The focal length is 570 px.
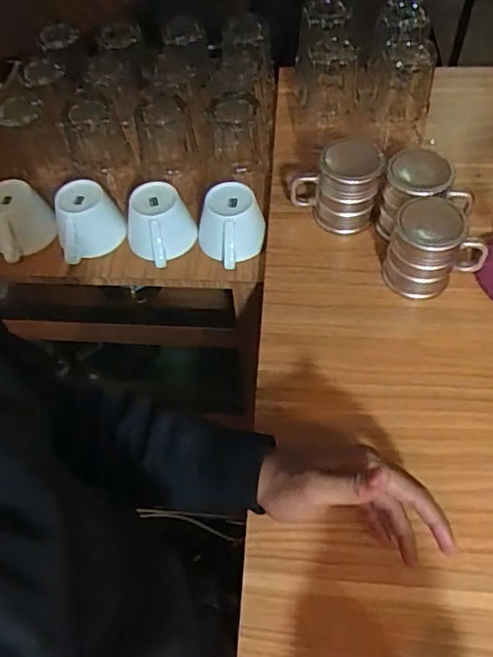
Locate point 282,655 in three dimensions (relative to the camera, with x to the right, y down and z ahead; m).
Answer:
(0.029, 0.261, 0.459)

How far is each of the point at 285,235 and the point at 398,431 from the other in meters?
0.28

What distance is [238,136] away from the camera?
706mm

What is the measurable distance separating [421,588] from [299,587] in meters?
0.10

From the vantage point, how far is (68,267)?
71.6 cm

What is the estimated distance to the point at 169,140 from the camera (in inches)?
28.16

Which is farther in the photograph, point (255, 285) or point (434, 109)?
point (434, 109)

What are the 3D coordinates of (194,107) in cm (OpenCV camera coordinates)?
(-6.7, -28.9, 73.2)

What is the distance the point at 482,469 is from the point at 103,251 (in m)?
0.51

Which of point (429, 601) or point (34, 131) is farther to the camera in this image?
point (34, 131)

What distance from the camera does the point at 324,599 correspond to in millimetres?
479

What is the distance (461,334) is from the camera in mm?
615

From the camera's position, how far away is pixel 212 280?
2.307ft

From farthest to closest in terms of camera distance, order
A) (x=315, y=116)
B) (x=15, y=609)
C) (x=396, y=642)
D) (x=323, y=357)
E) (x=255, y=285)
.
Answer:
(x=315, y=116) > (x=255, y=285) > (x=323, y=357) > (x=396, y=642) > (x=15, y=609)

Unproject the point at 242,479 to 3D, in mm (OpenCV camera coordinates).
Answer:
(-3, 123, 464)

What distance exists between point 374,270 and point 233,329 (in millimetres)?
249

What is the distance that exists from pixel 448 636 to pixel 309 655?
11.2 centimetres

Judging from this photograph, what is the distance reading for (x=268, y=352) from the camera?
606mm

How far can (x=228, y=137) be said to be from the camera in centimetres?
70.9

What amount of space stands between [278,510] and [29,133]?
1.995 feet

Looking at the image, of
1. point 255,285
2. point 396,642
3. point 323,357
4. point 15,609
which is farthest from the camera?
point 255,285

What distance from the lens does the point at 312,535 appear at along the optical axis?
50.5cm

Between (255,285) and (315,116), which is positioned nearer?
(255,285)
